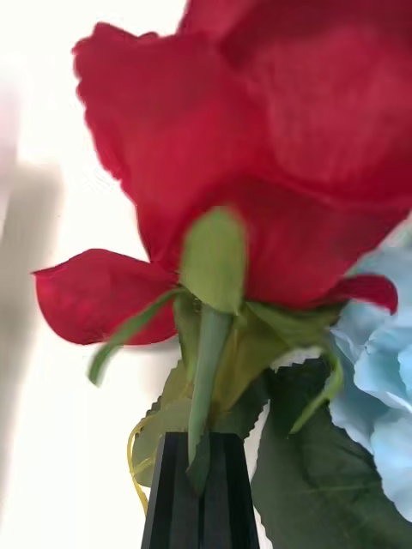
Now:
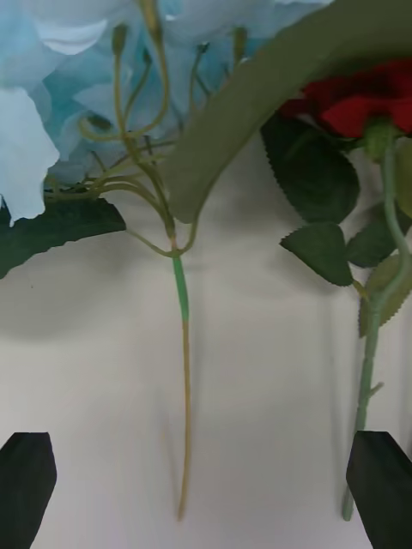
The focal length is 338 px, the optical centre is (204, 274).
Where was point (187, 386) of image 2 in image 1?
out of view
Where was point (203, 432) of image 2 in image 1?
out of view
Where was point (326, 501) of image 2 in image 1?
out of view
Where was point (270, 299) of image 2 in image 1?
out of view
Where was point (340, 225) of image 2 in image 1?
out of view
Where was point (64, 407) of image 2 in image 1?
out of view
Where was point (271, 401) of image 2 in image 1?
out of view
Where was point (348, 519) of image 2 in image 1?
out of view
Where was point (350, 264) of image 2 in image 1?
out of view
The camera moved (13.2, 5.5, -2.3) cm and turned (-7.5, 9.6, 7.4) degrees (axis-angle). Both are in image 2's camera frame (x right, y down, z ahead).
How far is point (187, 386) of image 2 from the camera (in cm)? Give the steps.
Same point in image 1: out of view, so can't triangulate
Depth ≈ 19.4 cm
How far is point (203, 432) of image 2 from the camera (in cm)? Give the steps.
Same point in image 1: out of view, so can't triangulate
Depth ≈ 20.3 cm
